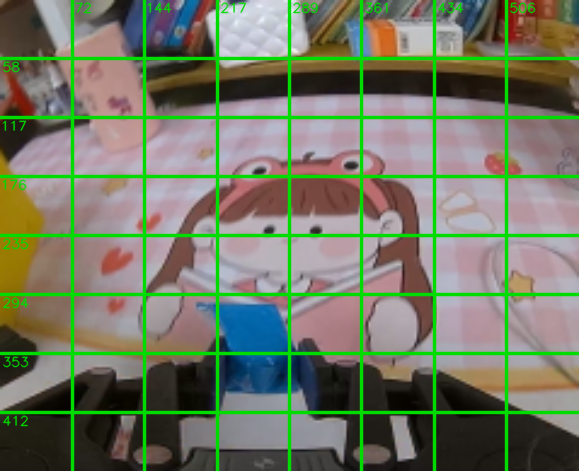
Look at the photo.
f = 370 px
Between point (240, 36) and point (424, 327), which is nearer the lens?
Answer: point (424, 327)
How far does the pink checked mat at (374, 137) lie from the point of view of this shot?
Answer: 36.3 cm
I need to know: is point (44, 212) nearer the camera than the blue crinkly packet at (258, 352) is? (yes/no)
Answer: no
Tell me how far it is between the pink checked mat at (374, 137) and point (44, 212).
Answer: 39.2 cm
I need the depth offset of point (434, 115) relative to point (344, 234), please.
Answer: 10.1 cm
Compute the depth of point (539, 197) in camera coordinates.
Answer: 27.0 cm
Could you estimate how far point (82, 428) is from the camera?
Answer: 5.6 cm
